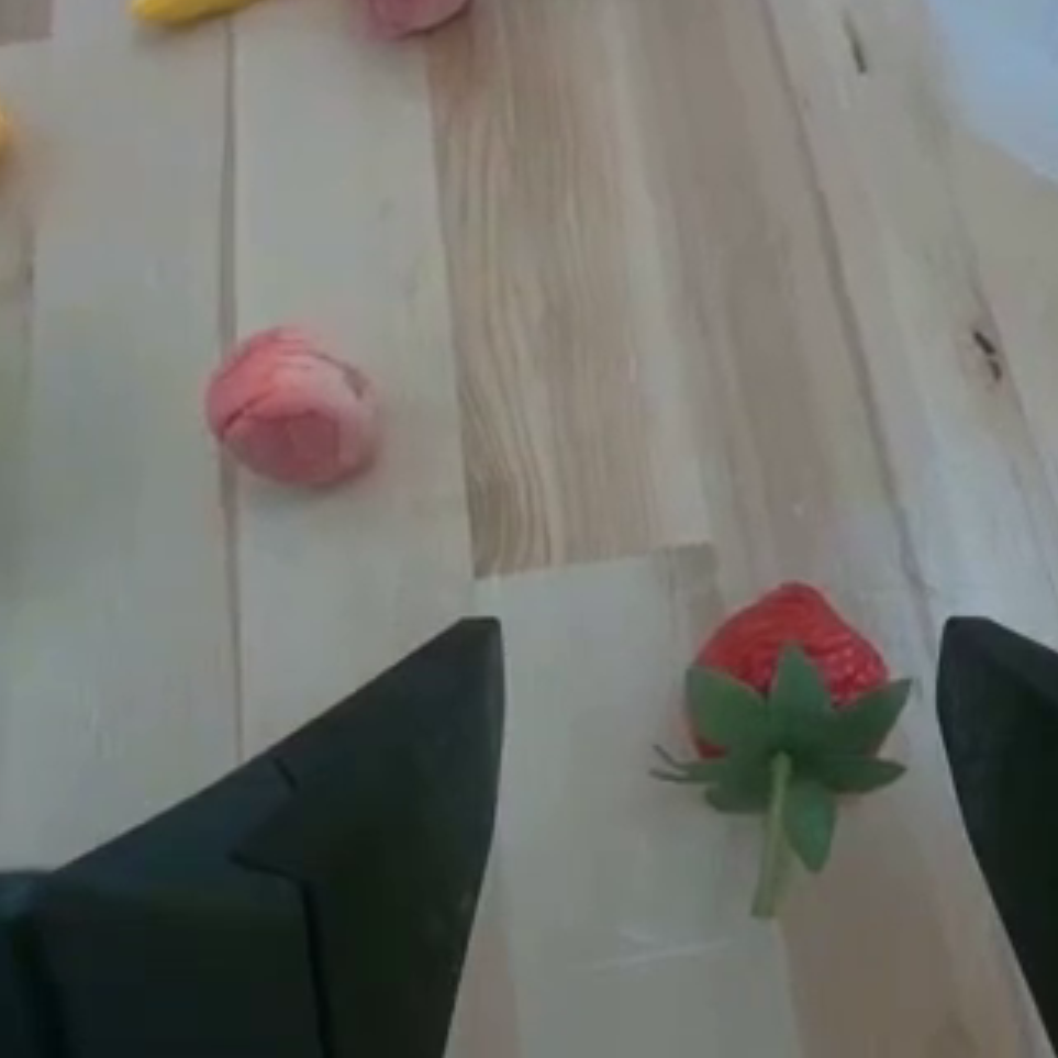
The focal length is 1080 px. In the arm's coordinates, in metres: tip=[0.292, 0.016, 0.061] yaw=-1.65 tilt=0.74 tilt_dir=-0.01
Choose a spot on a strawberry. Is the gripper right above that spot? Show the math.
Strawberry: at (792, 677)
Where the gripper would land: (719, 732)
Offset right in the image ≈ 0.011 m
Offset up in the image ≈ 0.008 m
Image right, in the arm's axes = (cos(yaw), sin(yaw)) = (cos(-1.65), sin(-1.65)) = (-0.079, -0.997)
Image up, in the arm's axes = (-sin(yaw), cos(yaw)) = (0.997, -0.079)
Move = offset right · image right + offset up · image up = 0.011 · (-0.079, -0.997) + 0.008 · (0.997, -0.079) = (0.007, -0.012) m
Goal = tip + move = (0.292, 0.016) + (0.007, -0.012) = (0.299, 0.004) m
Distance to move = √(0.007² + (-0.012)²) = 0.014 m
Lined up (within 0.02 m)? 0.014 < 0.02, so yes
